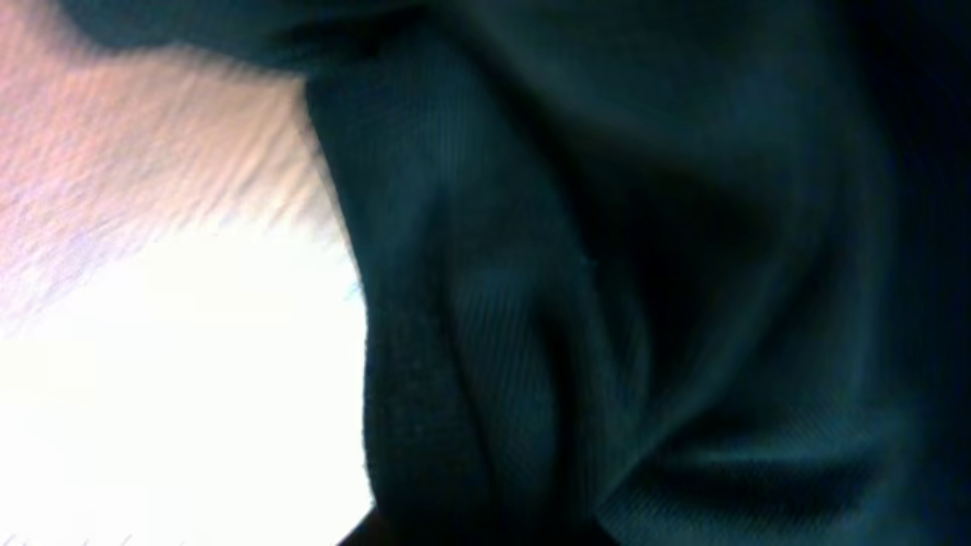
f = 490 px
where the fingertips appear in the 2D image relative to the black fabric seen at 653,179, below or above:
below
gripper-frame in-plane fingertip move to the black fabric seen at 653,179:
3.0 cm to the right; 5.0 cm up
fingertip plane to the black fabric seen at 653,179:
1.3 cm
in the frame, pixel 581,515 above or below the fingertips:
below
